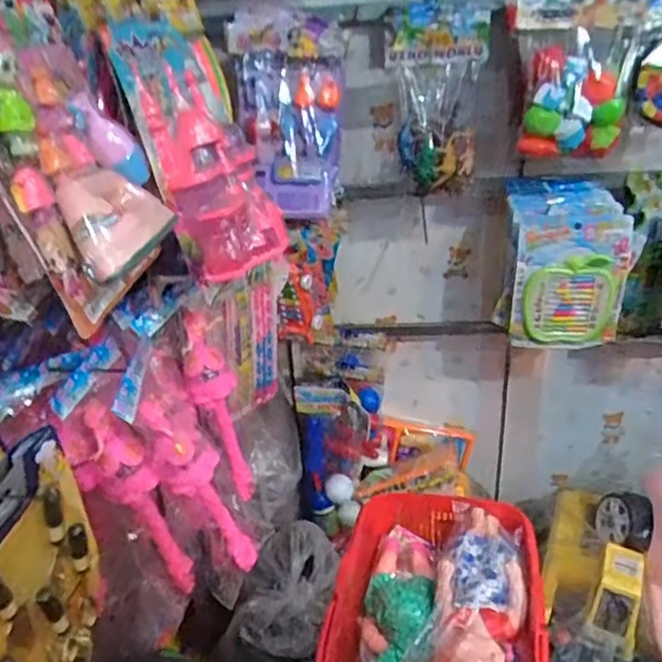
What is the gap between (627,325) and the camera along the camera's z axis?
1440 mm

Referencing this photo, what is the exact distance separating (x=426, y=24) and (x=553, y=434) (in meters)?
1.168

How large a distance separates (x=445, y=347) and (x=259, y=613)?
2.856 ft

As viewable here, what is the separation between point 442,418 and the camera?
183.4 centimetres

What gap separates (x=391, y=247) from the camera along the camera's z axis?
158.9cm

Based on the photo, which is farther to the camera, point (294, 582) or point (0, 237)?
point (294, 582)

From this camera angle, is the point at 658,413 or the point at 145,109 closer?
the point at 145,109

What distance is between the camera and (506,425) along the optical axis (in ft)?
5.911

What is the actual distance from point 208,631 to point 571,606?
2.827 feet

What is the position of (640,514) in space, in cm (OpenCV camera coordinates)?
(68.9, 40.8, 139.5)

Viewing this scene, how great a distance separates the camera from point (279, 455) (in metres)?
1.371

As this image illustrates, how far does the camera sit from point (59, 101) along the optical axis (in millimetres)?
559

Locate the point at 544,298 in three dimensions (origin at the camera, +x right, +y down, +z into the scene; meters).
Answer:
(0.440, -0.068, 1.296)

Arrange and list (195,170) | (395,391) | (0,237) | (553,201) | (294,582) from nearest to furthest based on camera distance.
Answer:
(0,237) → (195,170) → (294,582) → (553,201) → (395,391)

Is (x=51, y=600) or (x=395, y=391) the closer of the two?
(x=51, y=600)

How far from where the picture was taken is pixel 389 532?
1.113m

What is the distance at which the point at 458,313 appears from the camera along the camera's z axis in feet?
5.554

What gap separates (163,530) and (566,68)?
0.964 meters

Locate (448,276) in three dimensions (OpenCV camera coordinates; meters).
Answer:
(0.305, -0.140, 1.627)

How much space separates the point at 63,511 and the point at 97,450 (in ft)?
0.404

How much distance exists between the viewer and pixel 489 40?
1086 mm

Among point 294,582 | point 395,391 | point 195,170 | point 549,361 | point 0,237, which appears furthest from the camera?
point 395,391

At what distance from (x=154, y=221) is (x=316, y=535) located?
806 mm
